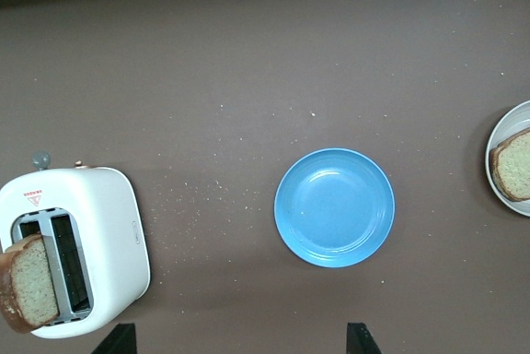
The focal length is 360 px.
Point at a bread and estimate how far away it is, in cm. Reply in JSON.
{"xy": [21, 278], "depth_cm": 40.8}
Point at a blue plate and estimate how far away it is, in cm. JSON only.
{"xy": [334, 201], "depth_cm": 60.2}
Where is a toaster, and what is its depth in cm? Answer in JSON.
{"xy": [83, 210], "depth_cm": 45.4}
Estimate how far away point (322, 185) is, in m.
0.600
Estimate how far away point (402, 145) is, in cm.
60.3
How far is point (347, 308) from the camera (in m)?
0.622
